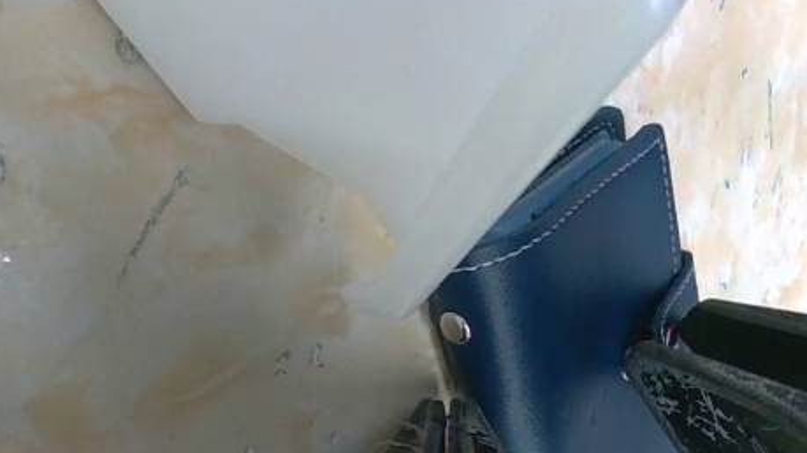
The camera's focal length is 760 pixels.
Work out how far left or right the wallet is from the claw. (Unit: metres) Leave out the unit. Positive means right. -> 0.026
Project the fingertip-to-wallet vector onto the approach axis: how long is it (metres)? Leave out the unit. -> 0.022
